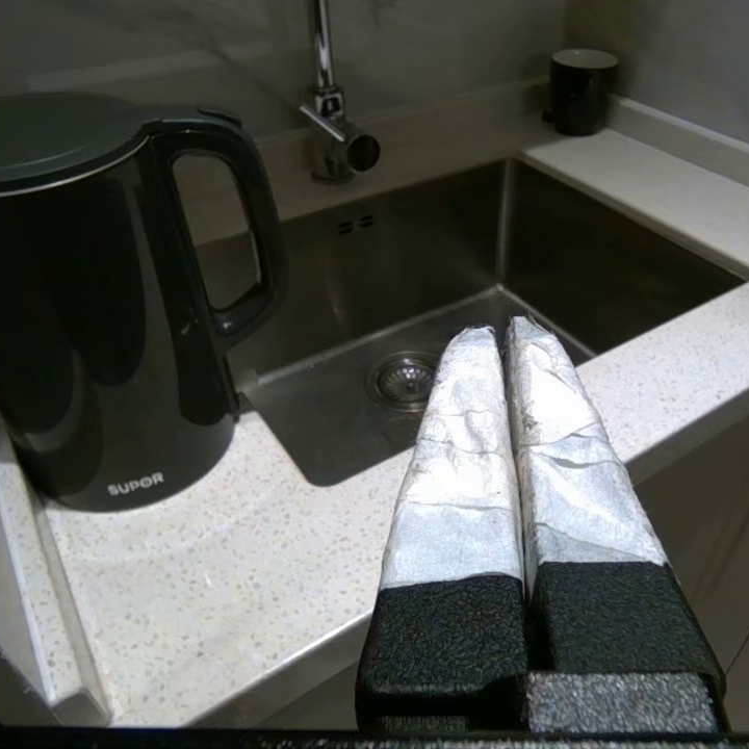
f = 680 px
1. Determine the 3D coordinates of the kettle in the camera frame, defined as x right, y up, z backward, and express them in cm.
-19.4, 9.2, -31.1
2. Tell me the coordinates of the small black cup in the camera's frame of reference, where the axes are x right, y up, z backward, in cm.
18.7, 42.4, -90.4
